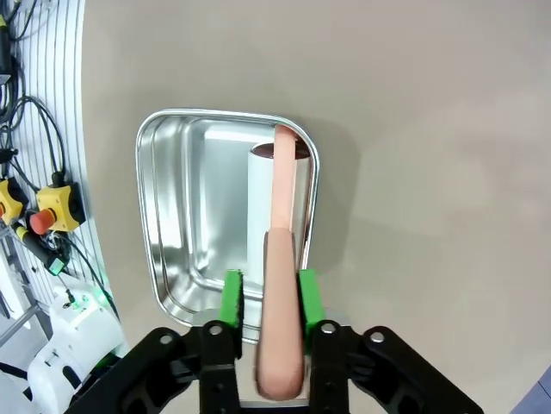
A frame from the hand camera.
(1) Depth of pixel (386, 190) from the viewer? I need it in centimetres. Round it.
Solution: Around 23 centimetres
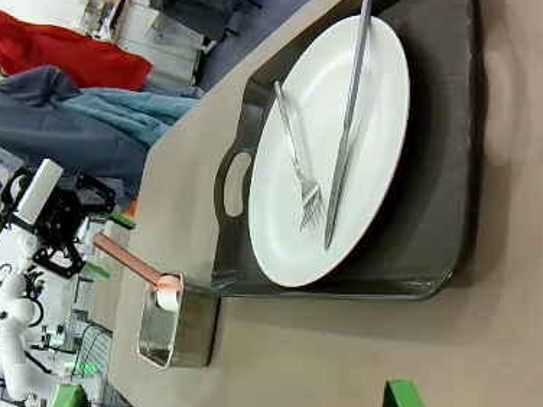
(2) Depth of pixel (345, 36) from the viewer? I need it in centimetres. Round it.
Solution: Around 48 centimetres
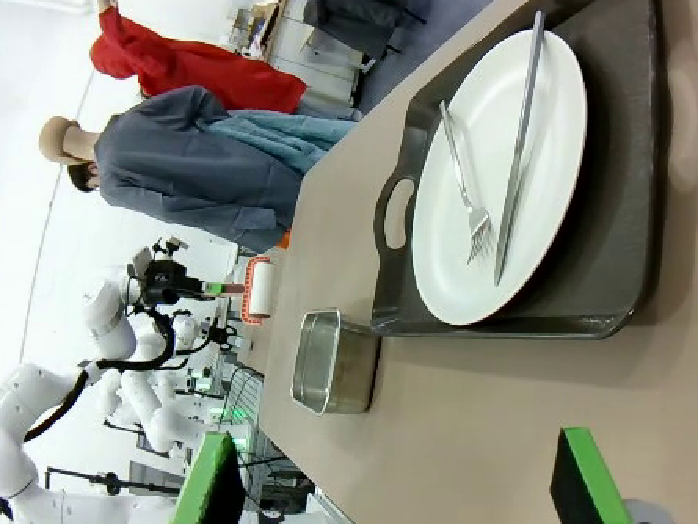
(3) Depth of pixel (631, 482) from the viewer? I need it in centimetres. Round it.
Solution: Around 27 centimetres
